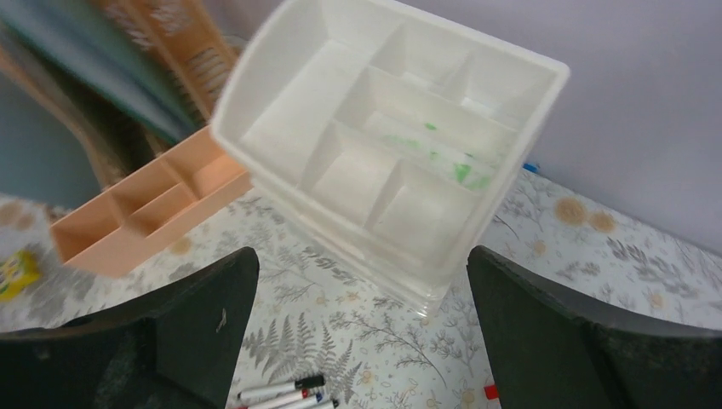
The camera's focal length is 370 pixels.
Query: I want to know how far the surface at 552,71 is from the surface at 615,344. I need it in cm.
Result: 23.8 centimetres.
Query: please estimate depth for the surface at 615,344
I need it in cm.
Result: 6.1 centimetres.
Query: Determine whether the surface at 552,71 is positioned at a distance of less than 40 centimetres from the camera. Yes or no?
Result: Yes.
Query: which one is more distant the surface at 211,51 or the surface at 78,242
Result: The surface at 211,51.
